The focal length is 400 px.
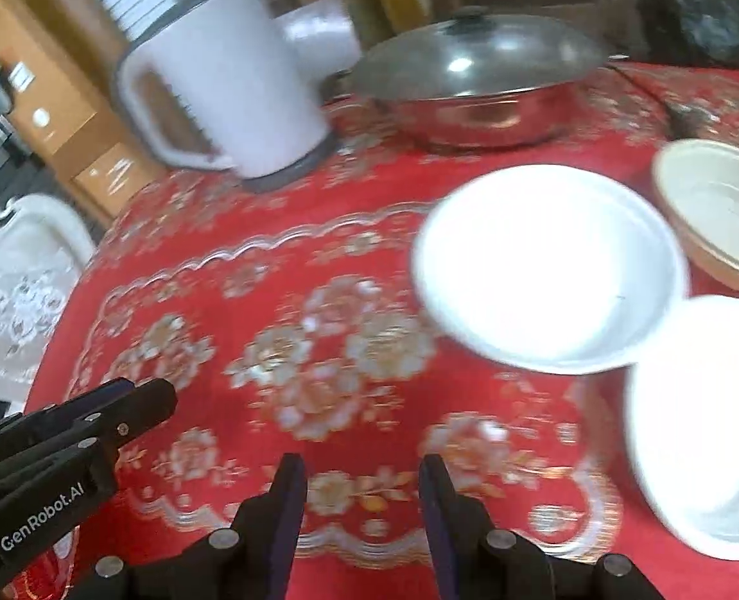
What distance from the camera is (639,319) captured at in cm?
17.7

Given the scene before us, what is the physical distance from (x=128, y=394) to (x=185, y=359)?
0.657 ft

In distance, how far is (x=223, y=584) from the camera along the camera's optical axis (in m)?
0.060

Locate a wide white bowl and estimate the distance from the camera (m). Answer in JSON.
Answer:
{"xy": [547, 268], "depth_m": 0.245}

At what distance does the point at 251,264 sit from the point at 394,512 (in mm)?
264

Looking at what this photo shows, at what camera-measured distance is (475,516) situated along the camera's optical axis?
3.27 inches

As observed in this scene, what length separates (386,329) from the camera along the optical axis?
26.9 cm

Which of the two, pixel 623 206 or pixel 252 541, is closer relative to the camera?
pixel 252 541

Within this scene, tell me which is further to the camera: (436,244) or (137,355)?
(137,355)

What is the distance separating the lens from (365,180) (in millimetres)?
384

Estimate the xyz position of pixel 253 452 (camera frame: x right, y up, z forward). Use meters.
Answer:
(-0.080, -0.102, 0.248)

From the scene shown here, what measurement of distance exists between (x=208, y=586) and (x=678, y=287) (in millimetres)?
220

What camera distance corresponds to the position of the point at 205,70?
0.324m

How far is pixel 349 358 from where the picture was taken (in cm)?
26.4

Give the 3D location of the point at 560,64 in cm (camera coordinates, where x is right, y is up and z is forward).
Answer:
(20.0, 26.0, 33.3)

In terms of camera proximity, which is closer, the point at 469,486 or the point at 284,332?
the point at 469,486

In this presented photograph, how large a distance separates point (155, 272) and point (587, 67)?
1.738ft

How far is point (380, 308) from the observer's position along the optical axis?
28.0cm

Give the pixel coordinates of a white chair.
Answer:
[14, 294]
